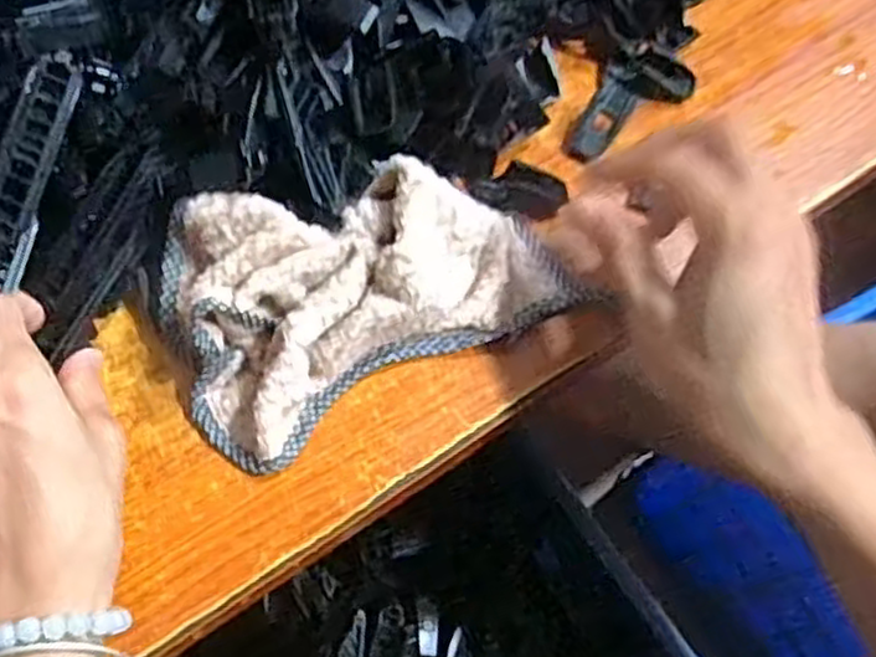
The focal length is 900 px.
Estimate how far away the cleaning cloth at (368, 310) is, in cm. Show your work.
Opposite edges: (189, 416), (530, 228)
True size ≈ 15.6 cm
Size in pixels = √((530 − 189)² + (416 − 228)²) = 389 px
Distance = focal length × true size ÷ size in pixels = 900 × 15.6 ÷ 389 = 36.1 cm
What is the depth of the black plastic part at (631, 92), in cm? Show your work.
Opposite edges: (563, 151), (689, 69)
True size ≈ 6.9 cm
Size in pixels = √((689 − 563)² + (151 − 69)²) = 150 px
Distance = focal length × true size ÷ size in pixels = 900 × 6.9 ÷ 150 = 41.4 cm
